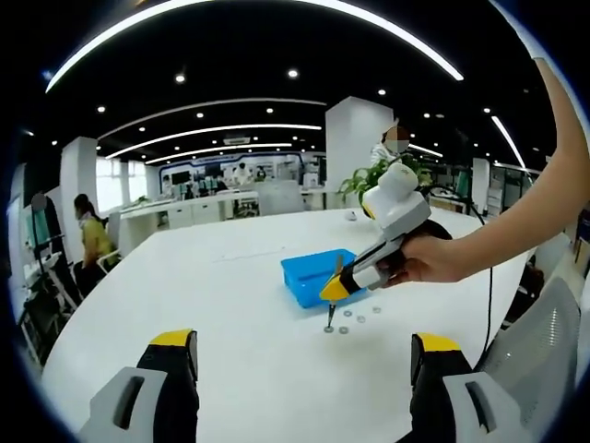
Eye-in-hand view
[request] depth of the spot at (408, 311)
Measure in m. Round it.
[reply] 0.3 m.
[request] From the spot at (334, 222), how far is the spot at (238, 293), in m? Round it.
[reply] About 0.7 m apart.
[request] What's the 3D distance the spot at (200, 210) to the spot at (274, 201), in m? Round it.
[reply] Best guess: 1.3 m.
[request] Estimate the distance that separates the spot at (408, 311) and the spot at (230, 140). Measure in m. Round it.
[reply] Approximately 5.7 m.
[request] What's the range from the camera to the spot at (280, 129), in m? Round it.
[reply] Around 4.7 m.
